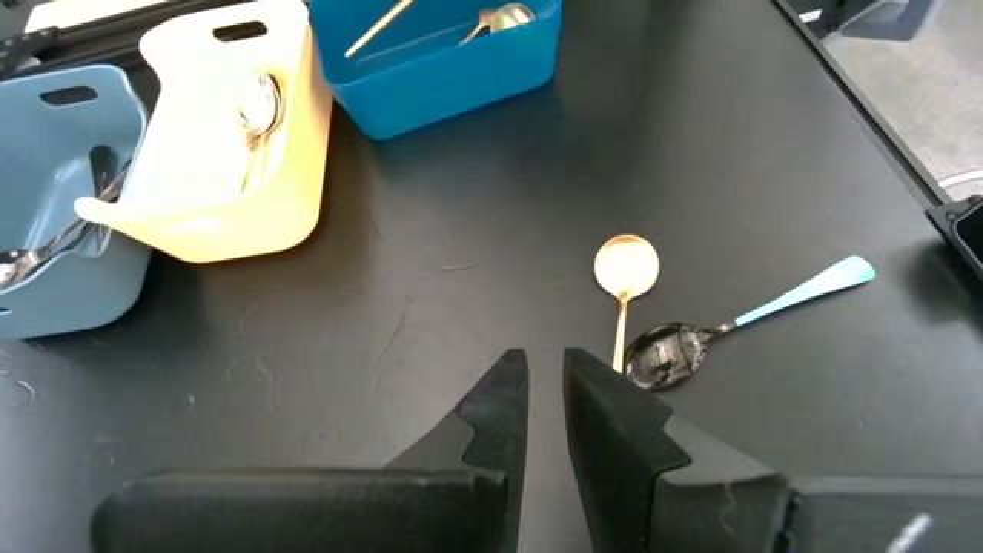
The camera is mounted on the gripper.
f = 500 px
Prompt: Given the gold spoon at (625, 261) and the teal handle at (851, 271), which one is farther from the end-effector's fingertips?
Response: The teal handle

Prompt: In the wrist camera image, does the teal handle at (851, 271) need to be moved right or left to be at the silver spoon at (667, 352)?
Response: Left

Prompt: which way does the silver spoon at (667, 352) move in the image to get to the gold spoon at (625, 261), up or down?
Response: Up

